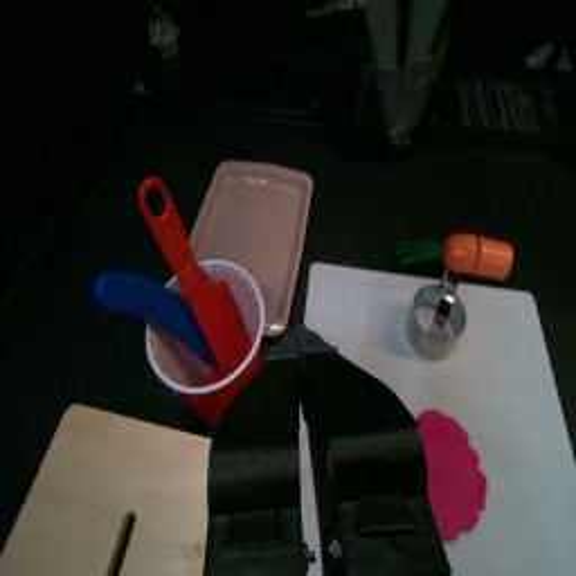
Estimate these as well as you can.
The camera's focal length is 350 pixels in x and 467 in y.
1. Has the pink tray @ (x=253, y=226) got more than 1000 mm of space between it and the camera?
No.
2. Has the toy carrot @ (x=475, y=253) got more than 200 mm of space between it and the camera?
Yes.
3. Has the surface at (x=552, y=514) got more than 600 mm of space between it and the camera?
No.
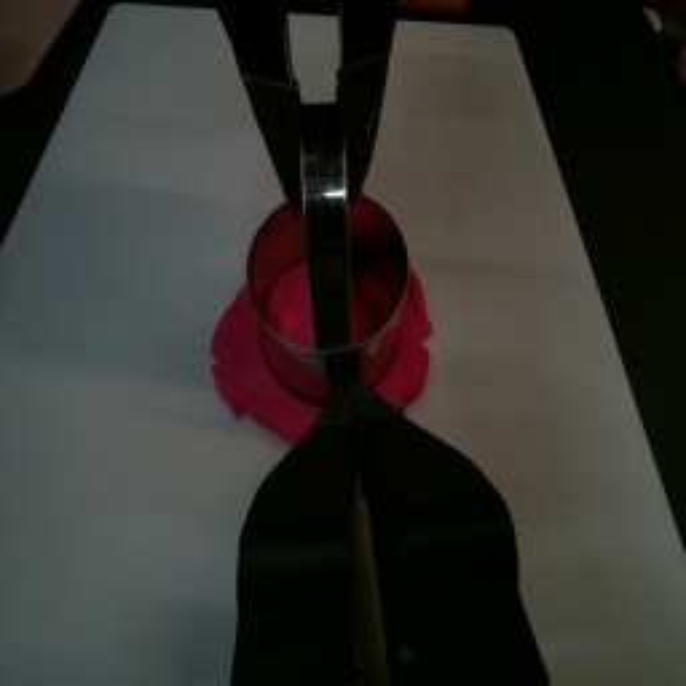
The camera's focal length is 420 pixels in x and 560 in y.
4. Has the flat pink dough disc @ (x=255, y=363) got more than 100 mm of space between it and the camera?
Yes.
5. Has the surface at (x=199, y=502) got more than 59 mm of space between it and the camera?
Yes.
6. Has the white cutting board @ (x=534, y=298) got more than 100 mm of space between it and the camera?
Yes.
